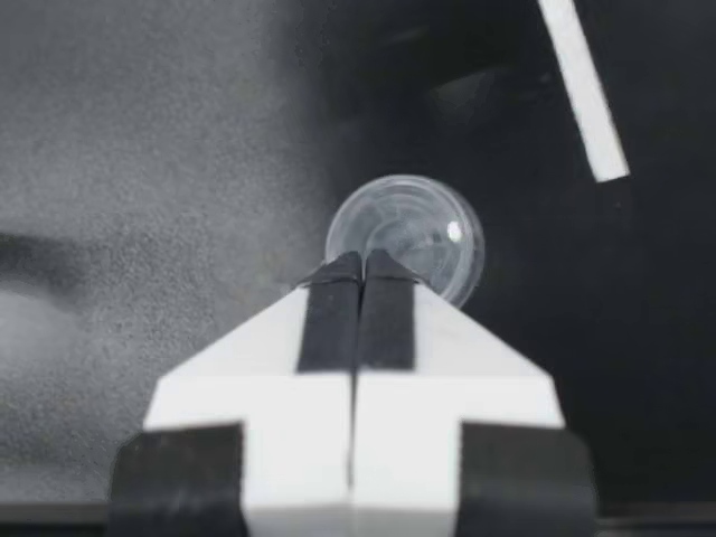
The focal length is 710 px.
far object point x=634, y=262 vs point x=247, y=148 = Point x=247, y=148.
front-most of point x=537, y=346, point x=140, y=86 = Point x=537, y=346.
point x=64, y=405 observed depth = 27 centimetres.
